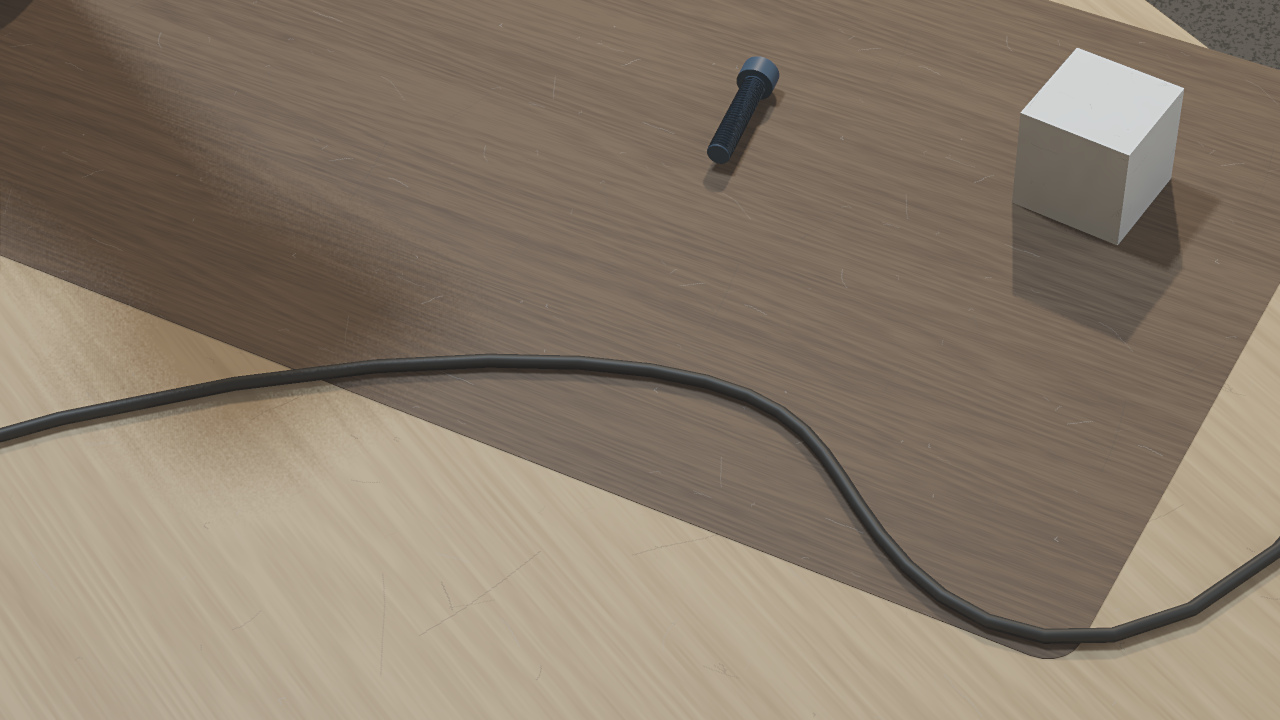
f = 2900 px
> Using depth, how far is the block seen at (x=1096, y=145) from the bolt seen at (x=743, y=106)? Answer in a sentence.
Taking depth into account, the block seen at (x=1096, y=145) and the bolt seen at (x=743, y=106) are 14.9 cm apart.
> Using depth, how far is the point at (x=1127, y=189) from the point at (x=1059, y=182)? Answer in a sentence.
Taking depth into account, the point at (x=1127, y=189) and the point at (x=1059, y=182) are 2.8 cm apart.
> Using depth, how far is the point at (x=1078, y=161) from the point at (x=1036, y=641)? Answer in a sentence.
Taking depth into account, the point at (x=1078, y=161) and the point at (x=1036, y=641) are 21.2 cm apart.
